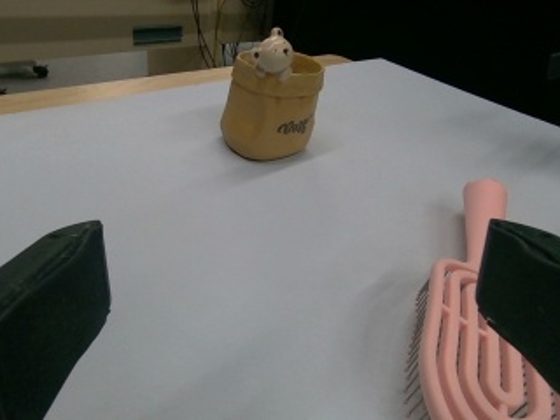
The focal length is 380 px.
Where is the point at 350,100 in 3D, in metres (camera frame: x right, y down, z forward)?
(0.091, -0.142, 0.501)

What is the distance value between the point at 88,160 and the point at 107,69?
2043 millimetres

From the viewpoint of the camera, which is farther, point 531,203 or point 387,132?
point 387,132

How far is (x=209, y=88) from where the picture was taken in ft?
1.496

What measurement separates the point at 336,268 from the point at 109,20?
1.441 meters

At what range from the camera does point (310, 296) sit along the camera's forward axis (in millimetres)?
224

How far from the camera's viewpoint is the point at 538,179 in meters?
0.404

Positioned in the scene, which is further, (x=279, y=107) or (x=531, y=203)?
(x=531, y=203)

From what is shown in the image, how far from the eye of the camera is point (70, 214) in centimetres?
24.0

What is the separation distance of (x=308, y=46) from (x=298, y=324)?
3.540ft

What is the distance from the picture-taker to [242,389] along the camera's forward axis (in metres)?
0.171

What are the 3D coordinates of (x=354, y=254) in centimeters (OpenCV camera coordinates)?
(4.9, 3.0, 26.0)

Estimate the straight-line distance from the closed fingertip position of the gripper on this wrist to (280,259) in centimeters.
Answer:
13.1

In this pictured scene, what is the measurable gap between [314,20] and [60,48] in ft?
2.861

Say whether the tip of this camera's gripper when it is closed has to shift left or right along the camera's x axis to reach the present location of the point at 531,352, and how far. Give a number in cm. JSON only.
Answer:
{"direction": "right", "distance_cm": 5.0}

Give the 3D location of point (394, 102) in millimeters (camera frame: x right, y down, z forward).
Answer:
(154, -145, 524)

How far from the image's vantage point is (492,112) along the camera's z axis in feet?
1.814

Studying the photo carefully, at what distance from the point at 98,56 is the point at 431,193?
2309 millimetres

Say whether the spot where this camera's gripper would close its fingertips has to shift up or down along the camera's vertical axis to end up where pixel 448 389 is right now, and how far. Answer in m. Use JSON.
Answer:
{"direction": "down", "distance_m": 0.064}

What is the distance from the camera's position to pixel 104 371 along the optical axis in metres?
0.164

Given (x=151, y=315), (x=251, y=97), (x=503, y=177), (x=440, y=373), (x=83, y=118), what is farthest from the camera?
(x=503, y=177)

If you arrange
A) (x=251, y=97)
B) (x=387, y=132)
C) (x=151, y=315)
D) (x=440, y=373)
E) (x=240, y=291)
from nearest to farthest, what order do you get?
(x=440, y=373)
(x=151, y=315)
(x=240, y=291)
(x=251, y=97)
(x=387, y=132)

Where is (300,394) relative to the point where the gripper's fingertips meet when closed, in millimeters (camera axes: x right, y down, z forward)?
(8, 77, 61)

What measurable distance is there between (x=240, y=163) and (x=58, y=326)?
26.9cm

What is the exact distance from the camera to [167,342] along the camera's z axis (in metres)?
0.182

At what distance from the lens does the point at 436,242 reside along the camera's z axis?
0.288 metres

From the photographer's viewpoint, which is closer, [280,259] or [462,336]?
[462,336]
